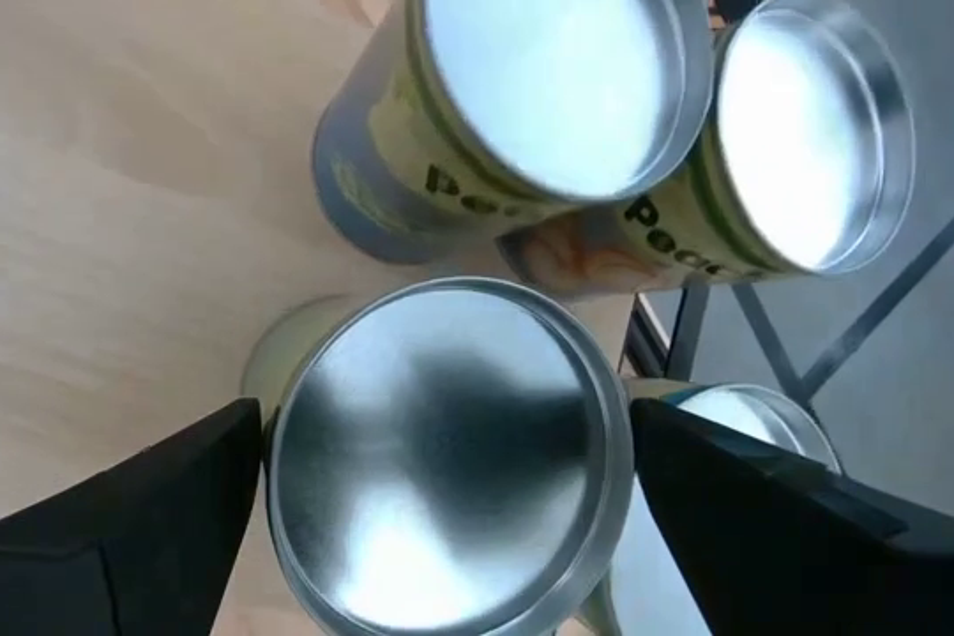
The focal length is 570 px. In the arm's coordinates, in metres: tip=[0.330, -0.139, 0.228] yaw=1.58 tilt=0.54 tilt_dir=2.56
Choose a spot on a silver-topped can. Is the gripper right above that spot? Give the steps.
Silver-topped can: pixel (449, 449)
Going straight down, the gripper lands at: (438, 414)
Error right in the picture ≈ 0.003 m
Error up in the picture ≈ -0.007 m
Picture right, in the arm's axes = (cos(yaw), sin(yaw)) = (cos(1.58), sin(1.58)) = (-0.009, 1.000)
Picture up, in the arm's axes = (-sin(yaw), cos(yaw)) = (-1.000, -0.009)
Move = error right × picture right + error up × picture up = 0.003 × (-0.009, 1.000) + (-0.007) × (-1.000, -0.009) = (0.007, 0.003) m
Goal = tip + move = (0.330, -0.139) + (0.007, 0.003) = (0.337, -0.136) m
Distance to move = √(0.007² + 0.003²) = 0.008 m
Lined up (within 0.02 m)? 0.008 < 0.02, so yes
